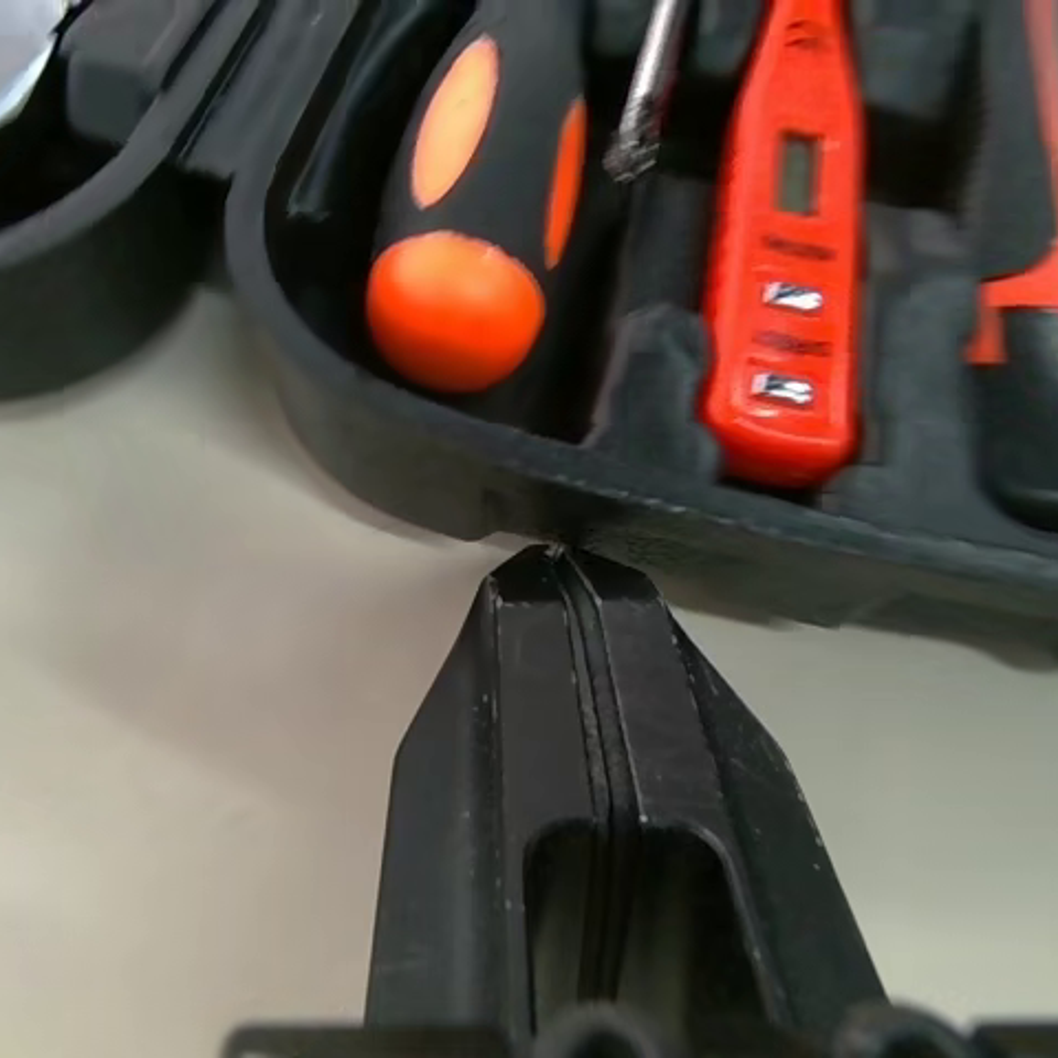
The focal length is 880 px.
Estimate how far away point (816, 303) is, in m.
0.102
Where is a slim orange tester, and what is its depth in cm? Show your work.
Pixel: (785, 245)
Edges: (714, 241), (859, 246)
Apparent size = sqrt((859 - 714)^2 + (246 - 241)^2) = 145 px
Real size ≈ 1.8 cm
Depth = focal length * real size / apparent size = 880 * 1.8 / 145 = 10.9 cm
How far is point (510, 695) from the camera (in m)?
0.066
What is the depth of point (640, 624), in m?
0.074
